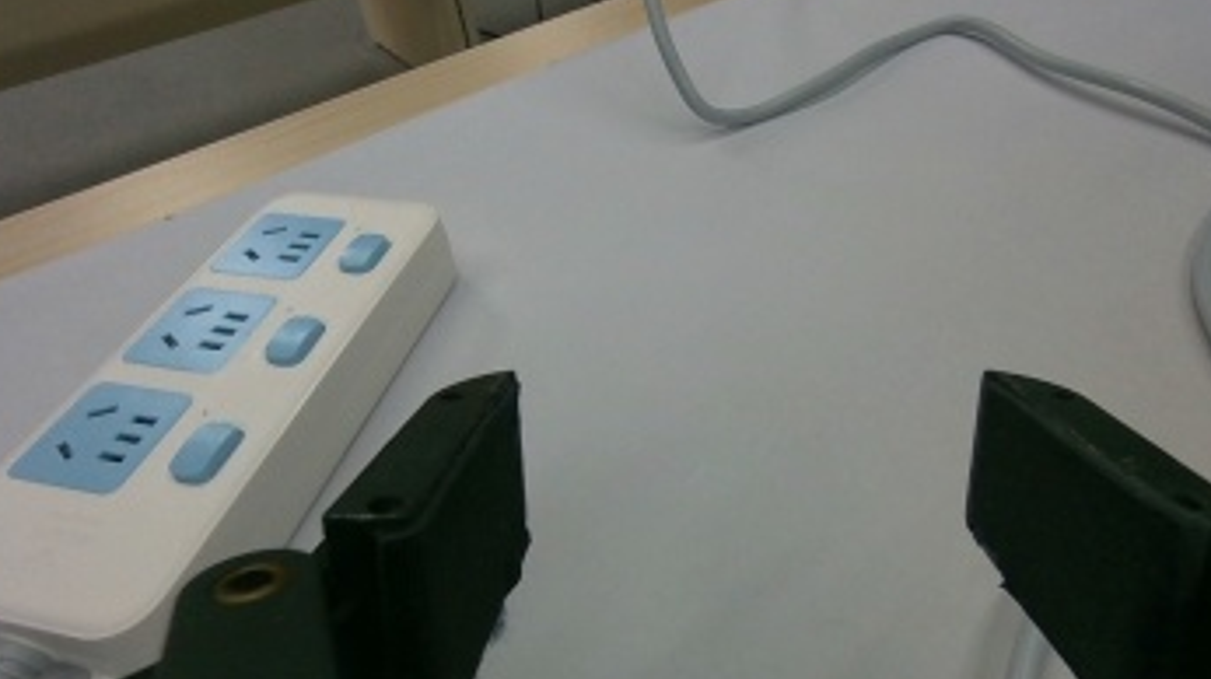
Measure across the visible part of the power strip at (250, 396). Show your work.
Real size ≈ 16.2 cm
Edge pixels: (12, 631), (436, 214)
Size in the image = sqrt((436 - 12)^2 + (631 - 214)^2) = 595 px
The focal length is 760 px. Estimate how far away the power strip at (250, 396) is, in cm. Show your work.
Distance from the camera = focal length * real size / size in the image = 760 * 16.2 / 595 = 20.7 cm
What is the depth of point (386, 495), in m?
0.071
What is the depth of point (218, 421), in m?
0.205
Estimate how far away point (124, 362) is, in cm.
22.2
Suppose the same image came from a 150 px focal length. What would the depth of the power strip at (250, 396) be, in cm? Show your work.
Distance from the camera = focal length * real size / size in the image = 150 * 16.2 / 595 = 4.1 cm
